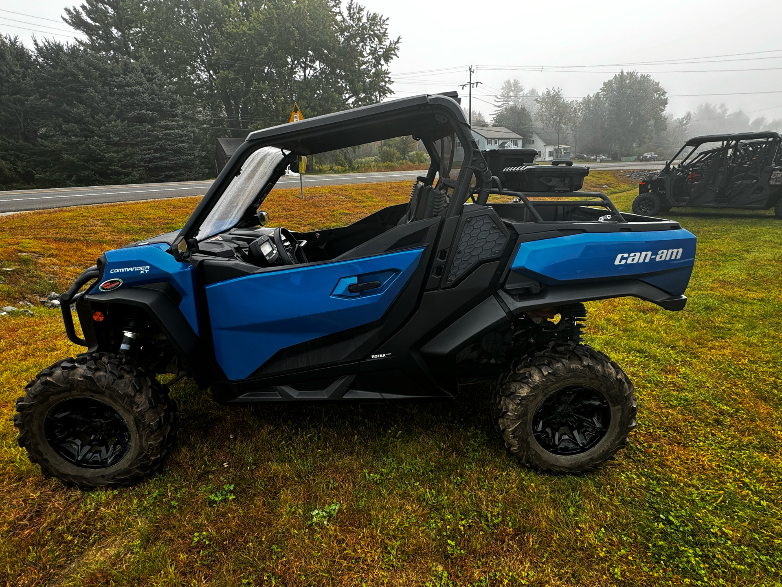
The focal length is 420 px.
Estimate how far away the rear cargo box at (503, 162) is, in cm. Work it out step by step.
Edges: (482, 153), (537, 153)
Real size ≈ 37.0 cm
Size in the image = 537 - 482 = 55 px
Depth = focal length · real size / size in the image = 420 · 37.0 / 55 = 282.5 cm
